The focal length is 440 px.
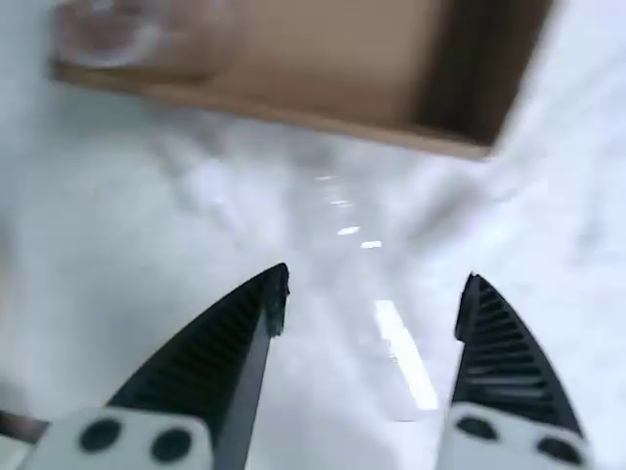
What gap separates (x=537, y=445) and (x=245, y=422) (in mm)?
60

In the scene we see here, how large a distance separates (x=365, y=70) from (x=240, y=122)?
0.199 ft

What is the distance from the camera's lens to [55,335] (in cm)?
23.9

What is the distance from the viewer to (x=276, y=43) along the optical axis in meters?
0.191

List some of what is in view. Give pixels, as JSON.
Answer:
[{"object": "clear bottle", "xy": [396, 343]}]

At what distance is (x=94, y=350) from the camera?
0.786ft

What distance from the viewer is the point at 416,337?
0.223 metres

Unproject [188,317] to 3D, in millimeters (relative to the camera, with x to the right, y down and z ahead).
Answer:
(-70, 43, 230)

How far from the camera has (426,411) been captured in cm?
23.4

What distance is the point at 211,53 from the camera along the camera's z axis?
192mm

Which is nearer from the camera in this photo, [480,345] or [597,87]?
[480,345]

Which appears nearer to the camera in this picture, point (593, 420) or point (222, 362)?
point (222, 362)

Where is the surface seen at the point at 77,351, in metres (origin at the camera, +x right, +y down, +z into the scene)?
(-0.133, 0.063, 0.241)

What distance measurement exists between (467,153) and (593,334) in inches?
4.99

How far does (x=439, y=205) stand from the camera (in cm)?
20.4

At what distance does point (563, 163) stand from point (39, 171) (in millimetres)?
246

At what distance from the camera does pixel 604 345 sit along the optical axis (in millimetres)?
216

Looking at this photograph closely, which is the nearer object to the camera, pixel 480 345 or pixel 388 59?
pixel 480 345
